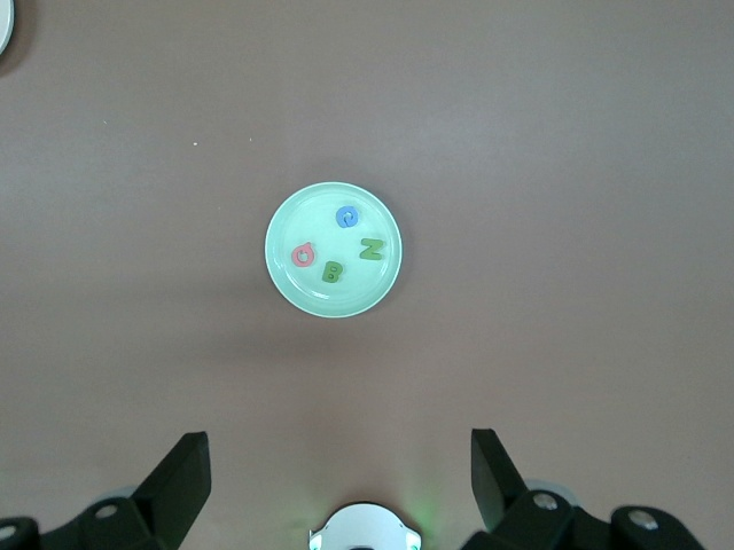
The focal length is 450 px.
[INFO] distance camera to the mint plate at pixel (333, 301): 67.2cm.
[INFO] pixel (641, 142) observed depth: 63.1cm.
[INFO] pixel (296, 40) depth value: 61.7cm.
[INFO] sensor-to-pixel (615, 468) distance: 72.2cm.
